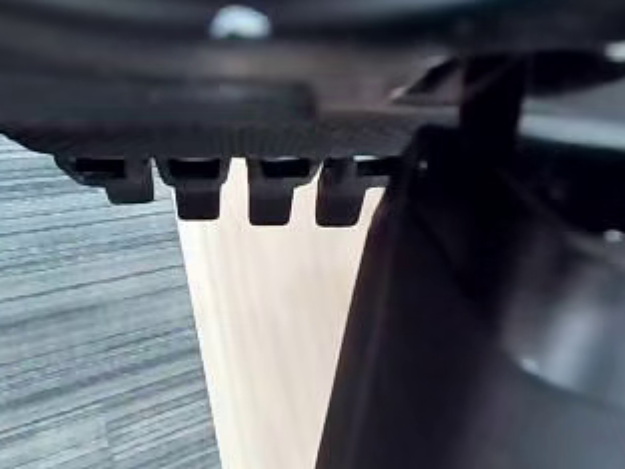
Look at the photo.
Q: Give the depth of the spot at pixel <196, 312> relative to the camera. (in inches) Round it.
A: ~28 in
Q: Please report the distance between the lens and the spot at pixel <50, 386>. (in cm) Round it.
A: ~59 cm
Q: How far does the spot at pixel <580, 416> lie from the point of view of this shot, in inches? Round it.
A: ~2 in
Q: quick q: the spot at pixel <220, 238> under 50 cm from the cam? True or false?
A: False
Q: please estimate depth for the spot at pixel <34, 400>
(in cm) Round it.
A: ~58 cm
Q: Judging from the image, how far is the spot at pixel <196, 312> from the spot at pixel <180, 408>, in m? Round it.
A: ~0.11 m
